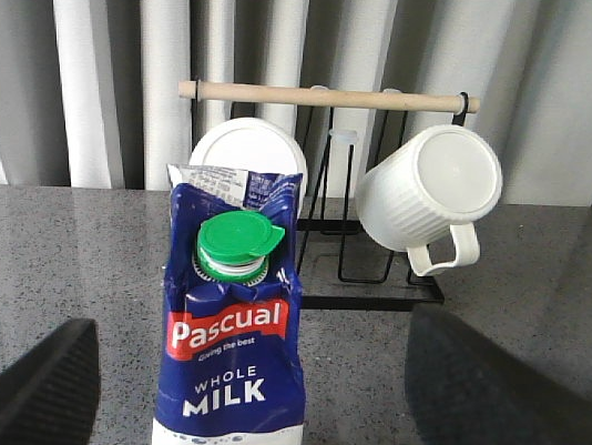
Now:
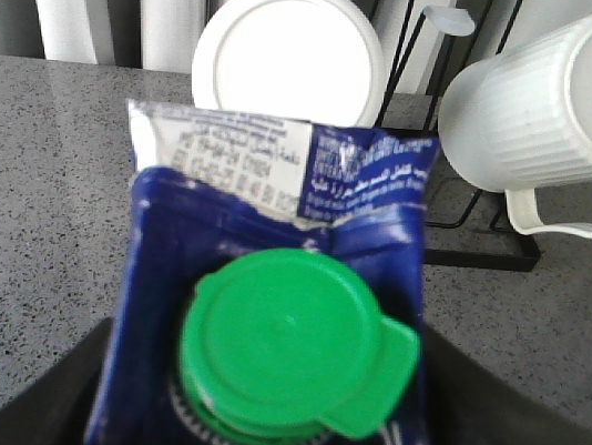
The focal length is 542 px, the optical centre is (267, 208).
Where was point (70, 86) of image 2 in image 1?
[92, 204]
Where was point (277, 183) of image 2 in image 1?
[233, 194]
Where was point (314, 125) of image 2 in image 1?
[249, 171]
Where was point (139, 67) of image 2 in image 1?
[143, 188]
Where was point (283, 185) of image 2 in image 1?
[235, 195]
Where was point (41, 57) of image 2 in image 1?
[68, 185]
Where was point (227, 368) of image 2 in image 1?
[214, 245]
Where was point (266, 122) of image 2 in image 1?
[227, 169]
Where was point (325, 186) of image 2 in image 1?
[255, 197]
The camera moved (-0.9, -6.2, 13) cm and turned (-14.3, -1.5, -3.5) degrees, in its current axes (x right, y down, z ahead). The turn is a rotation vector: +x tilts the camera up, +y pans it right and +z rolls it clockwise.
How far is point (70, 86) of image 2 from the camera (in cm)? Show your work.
Same point in image 1: (92, 204)
Lens distortion: small
With the camera's turn undone = (92, 204) rotated by (14.3, 1.5, 3.5) degrees = (106, 55)
Shift in x = 106 − 70 = 36 px
Pixels from centre = 106 − 267 = -161 px
Depth = (focal length × move right − pixels from centre × move ahead) / shift = (542 × (-0.9) − (-161) × 13) / 36 = (-487.8 − (-2093)) / 36 = 1605.2 / 36 = 44.6 cm
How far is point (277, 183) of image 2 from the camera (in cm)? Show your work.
Same point in image 1: (233, 194)
Lens distortion: small
With the camera's turn undone = (233, 194) rotated by (14.3, 1.5, 3.5) degrees = (251, 53)
Shift in y = 53 − 183 = -130 px
Pixels from centre = 53 − 208 = -155 px
Depth = (focal length × move down − pixels from centre × move ahead) / shift = (542 × (-6.2) − (-155) × 13) / (-130) = (-3360.4 − (-2015)) / (-130) = -1345.4 / (-130) = 10.3 cm
